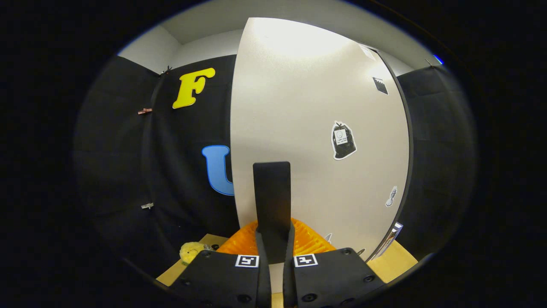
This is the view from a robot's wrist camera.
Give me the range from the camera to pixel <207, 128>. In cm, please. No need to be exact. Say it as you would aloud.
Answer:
Seventy-one centimetres.
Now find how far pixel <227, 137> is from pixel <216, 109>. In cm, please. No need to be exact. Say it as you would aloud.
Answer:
Twenty-one centimetres.
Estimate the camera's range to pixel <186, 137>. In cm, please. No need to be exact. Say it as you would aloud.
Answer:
Seventy-one centimetres.
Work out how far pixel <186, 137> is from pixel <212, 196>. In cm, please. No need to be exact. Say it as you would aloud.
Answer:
Forty-three centimetres.
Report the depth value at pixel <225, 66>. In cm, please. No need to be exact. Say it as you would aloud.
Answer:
Sixty-nine centimetres.
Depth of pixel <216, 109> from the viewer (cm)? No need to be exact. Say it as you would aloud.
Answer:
Seventy-one centimetres.
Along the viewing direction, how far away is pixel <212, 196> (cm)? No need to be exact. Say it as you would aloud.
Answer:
Seventy-two centimetres.
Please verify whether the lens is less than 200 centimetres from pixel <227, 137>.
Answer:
Yes.
